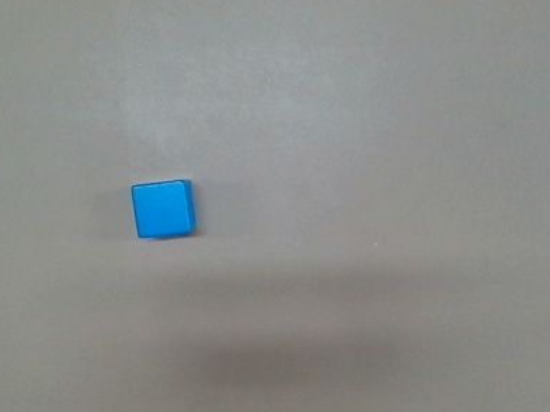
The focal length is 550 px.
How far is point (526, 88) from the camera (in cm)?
53.2
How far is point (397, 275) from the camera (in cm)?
56.3
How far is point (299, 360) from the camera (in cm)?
57.9
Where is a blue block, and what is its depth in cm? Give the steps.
Pixel: (162, 206)
Edges: (135, 213), (193, 205)
Apparent size = sqrt((193 - 135)**2 + (213 - 205)**2) = 59 px
Physical size ~ 5.4 cm
Depth = focal length * physical size / apparent size = 550 * 5.4 / 59 = 50.3 cm
